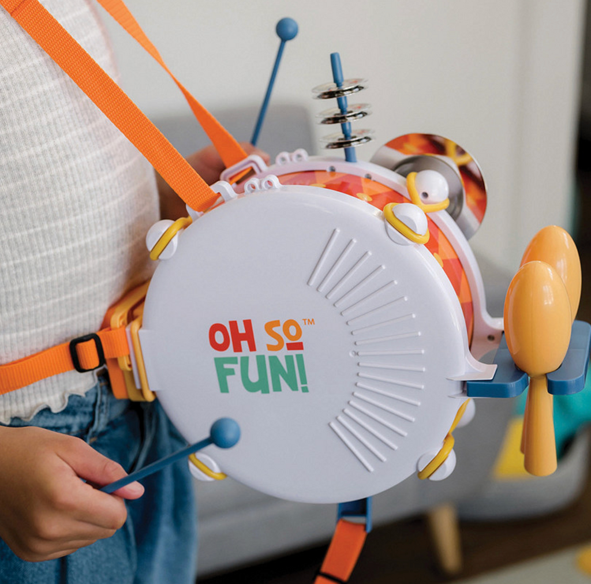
For the black strap buckle at (75, 352), is its width over 40 mm? Answer in JSON.
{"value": false}
Quick check: width of the white drum head? (in millimeters) Roughly is fine. Answer in JSON.
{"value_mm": 211}
Based on this photo, what's the distance between the black strap buckle at (75, 352) and the white drum head at (305, 344)? (in millimeters) Roughly is fine. Answer in JSON.
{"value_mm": 157}
What is the distance between the camera and the blue drumstick at (216, 437)? (in millimeters) Roughly is fine. Answer in JSON.
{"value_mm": 618}
